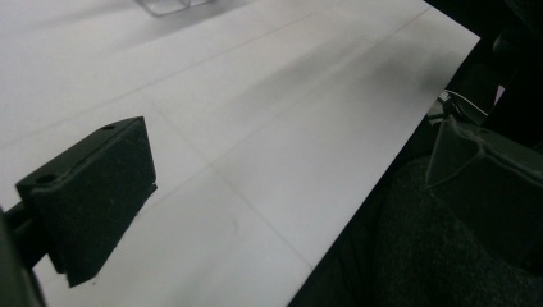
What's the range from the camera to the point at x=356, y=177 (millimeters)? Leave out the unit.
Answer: 252
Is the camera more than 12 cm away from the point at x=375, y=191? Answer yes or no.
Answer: Yes.
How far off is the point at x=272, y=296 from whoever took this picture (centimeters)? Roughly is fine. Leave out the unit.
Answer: 18
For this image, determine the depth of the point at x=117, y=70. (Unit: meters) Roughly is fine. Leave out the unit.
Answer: 0.24
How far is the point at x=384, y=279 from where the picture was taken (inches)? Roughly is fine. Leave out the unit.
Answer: 9
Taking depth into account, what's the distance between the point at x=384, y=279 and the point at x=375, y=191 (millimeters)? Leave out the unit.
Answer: 77
